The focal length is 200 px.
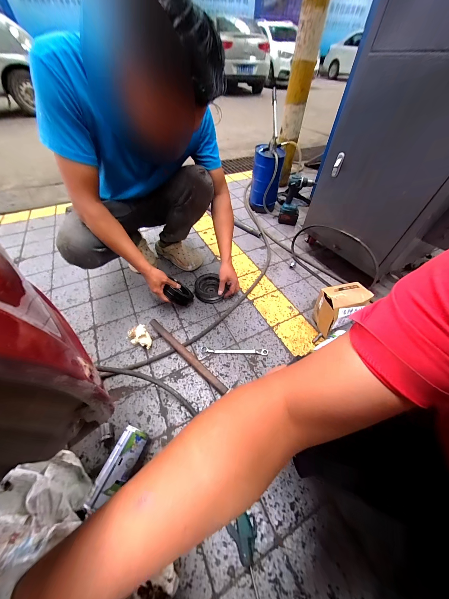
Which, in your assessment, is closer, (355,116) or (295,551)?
(295,551)

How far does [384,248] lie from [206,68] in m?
0.808

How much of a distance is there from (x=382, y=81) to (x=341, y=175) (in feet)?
0.877

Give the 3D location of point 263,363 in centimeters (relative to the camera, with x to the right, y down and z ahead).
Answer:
(13.7, 22.5, 70.2)

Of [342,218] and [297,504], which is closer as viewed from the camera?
[297,504]

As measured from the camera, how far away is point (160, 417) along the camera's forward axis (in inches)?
23.36

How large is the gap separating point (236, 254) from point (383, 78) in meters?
0.778

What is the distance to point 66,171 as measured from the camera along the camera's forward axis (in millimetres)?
533

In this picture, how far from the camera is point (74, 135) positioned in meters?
0.509

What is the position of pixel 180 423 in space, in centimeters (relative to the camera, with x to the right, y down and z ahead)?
(-12.7, 36.0, 58.0)

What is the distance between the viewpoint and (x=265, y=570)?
1.382 feet

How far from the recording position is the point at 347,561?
0.430m

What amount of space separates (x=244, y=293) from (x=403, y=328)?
72.9 cm

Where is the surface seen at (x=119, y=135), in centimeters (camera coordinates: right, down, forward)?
(-29.3, -45.5, 55.7)

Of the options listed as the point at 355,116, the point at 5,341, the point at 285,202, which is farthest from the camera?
the point at 285,202

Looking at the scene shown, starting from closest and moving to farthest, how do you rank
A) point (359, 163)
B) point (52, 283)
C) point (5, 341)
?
point (5, 341), point (359, 163), point (52, 283)

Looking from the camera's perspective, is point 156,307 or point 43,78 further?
point 156,307

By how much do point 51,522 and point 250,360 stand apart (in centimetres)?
59.6

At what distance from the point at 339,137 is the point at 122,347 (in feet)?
3.715

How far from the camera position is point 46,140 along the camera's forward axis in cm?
51.3

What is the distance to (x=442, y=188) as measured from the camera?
57.3 cm

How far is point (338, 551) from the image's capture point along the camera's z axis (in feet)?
1.441

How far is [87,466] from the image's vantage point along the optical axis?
508mm
